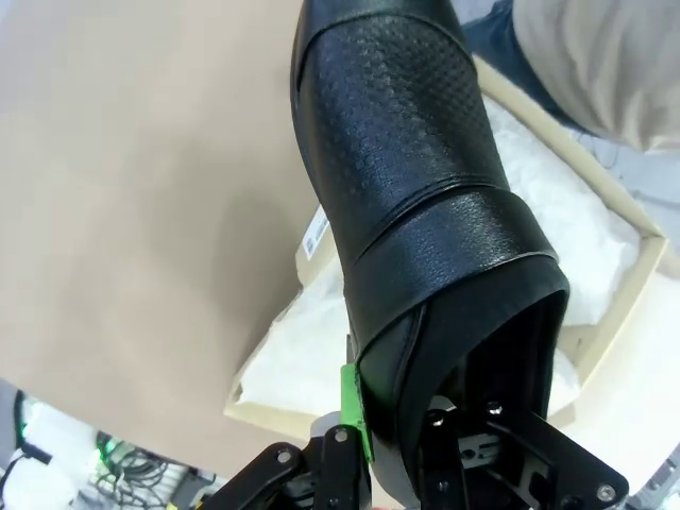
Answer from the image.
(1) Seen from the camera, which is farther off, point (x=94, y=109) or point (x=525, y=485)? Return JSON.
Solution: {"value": "point (x=94, y=109)"}
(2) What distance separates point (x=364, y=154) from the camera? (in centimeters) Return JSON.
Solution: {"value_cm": 11.4}
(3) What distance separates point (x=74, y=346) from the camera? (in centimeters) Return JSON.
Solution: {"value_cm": 38.8}
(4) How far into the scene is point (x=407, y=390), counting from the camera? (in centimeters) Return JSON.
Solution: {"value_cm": 9.8}
